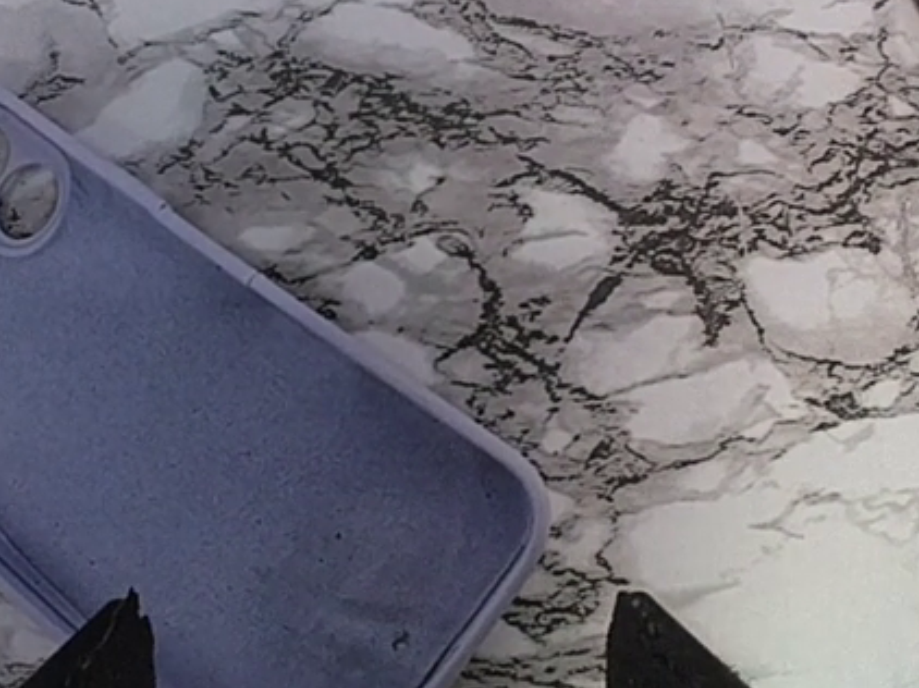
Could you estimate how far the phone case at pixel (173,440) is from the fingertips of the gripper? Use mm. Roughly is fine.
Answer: 54 mm
